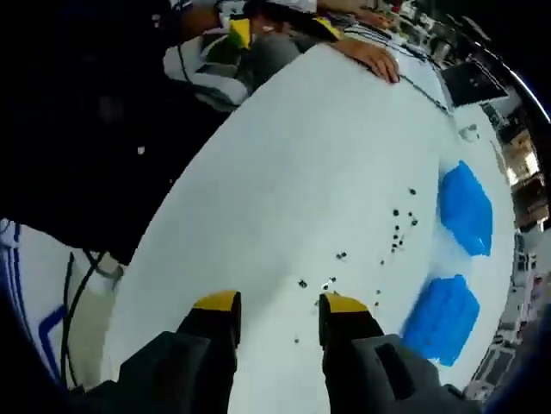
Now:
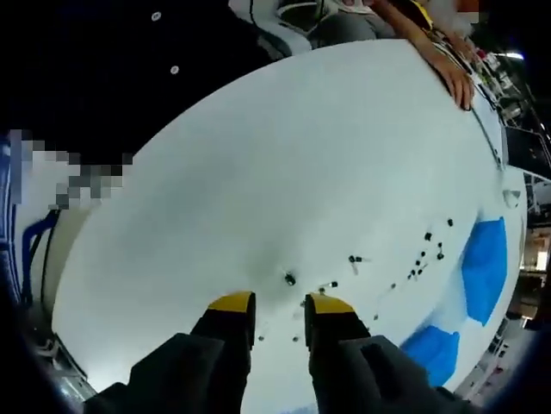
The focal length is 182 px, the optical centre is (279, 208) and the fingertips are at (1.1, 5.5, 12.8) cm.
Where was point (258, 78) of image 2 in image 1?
[221, 134]
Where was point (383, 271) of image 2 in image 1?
[367, 254]
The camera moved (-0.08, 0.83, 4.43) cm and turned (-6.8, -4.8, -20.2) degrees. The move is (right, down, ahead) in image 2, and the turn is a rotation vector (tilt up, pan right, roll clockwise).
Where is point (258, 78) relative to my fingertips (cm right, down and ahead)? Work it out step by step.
In image 1: (221, 134)
Lens distortion: too large to triangulate
Depth ≈ 15.5 cm
Right of the camera ≈ -2.2 cm
Down from the camera ≈ -13.5 cm
From the fingertips = (right, down, depth) - fingertips = (-2.2, -13.5, 15.5) - (1.1, 5.5, 12.8) = (-3.3, -19.0, 2.7) cm
If I closed now, would that point be between the fingertips? no
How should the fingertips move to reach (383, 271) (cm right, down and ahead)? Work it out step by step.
In image 1: (367, 254)
Lens distortion: too large to triangulate
Depth ≈ 14.4 cm
Right of the camera ≈ 9.8 cm
Down from the camera ≈ 5.9 cm
From the fingertips = (right, down, depth) - fingertips = (9.8, 5.9, 14.4) - (1.1, 5.5, 12.8) = (8.7, 0.4, 1.6) cm
If I closed now, would that point be between the fingertips? no
